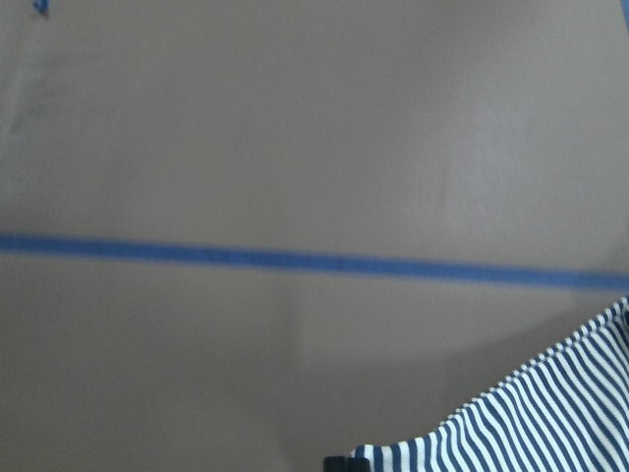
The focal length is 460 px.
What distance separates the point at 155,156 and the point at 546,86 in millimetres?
263

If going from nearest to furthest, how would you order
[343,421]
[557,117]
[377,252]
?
[343,421]
[377,252]
[557,117]

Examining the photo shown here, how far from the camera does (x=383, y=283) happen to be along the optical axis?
0.865ft

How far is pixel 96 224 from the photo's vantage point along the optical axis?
0.267 metres

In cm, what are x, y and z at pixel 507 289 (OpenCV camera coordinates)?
(11.2, 3.0, 26.6)

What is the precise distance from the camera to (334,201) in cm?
27.7

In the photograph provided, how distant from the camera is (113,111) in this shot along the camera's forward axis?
0.289 metres

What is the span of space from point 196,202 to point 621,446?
0.273 m

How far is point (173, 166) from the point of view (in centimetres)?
28.0

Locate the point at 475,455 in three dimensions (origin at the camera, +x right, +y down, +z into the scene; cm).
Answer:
(8.1, 11.0, 23.2)

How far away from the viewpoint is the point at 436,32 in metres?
0.319

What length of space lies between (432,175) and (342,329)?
0.112 m

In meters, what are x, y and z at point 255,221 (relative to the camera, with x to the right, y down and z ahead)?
(-0.036, -0.010, 0.271)

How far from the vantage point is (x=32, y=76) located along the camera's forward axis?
0.294m

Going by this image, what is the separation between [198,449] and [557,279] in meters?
0.223

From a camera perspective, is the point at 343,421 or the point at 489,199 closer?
the point at 343,421

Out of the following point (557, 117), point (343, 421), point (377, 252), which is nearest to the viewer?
point (343, 421)

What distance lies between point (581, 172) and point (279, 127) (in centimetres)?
19.4

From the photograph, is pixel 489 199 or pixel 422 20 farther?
pixel 422 20

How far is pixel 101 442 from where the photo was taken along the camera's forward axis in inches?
9.22

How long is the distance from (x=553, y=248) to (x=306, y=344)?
15.9 centimetres

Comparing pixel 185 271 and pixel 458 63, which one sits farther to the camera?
pixel 458 63

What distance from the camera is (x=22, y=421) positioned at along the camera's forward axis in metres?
0.236
